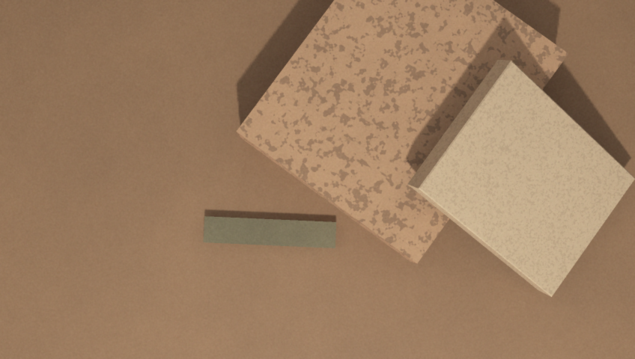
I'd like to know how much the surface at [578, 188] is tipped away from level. 23 degrees
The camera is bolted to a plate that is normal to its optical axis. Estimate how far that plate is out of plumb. 86 degrees
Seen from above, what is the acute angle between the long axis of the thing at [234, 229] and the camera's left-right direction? 3 degrees
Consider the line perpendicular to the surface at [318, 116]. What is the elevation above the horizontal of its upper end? 90 degrees
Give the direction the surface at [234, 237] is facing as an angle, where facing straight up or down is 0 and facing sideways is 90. 0 degrees
